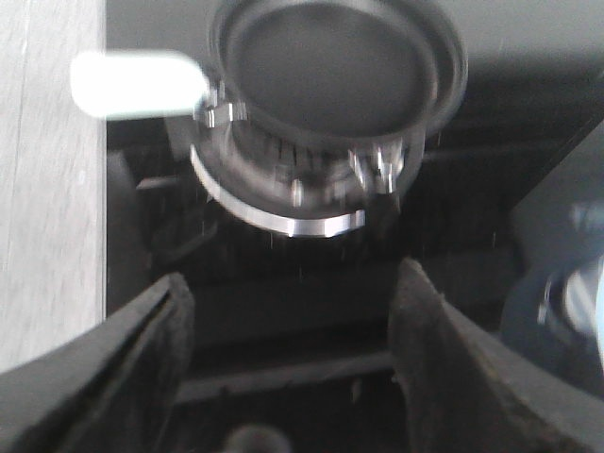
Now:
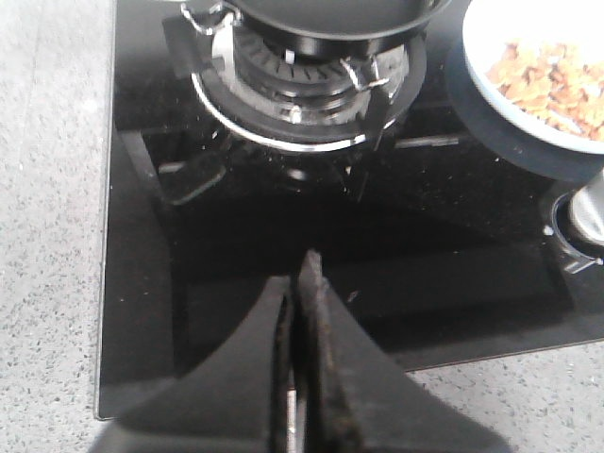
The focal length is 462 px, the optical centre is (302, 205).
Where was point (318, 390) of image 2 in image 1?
on the gripper
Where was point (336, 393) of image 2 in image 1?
on the gripper
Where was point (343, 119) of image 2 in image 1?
[343, 194]
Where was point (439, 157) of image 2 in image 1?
[436, 230]
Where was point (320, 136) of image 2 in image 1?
[321, 215]
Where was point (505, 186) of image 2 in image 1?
[500, 261]
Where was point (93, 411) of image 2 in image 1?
out of view
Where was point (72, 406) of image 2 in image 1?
out of view
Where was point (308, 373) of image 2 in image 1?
on the gripper
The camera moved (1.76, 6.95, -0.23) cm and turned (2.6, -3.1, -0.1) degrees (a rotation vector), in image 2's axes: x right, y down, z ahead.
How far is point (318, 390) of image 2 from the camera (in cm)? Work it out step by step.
Match in image 1: it moves with the camera, so can't triangulate
Estimated depth: about 7.9 cm
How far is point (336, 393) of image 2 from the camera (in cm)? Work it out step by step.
Match in image 1: it moves with the camera, so can't triangulate
Estimated depth: about 6.8 cm
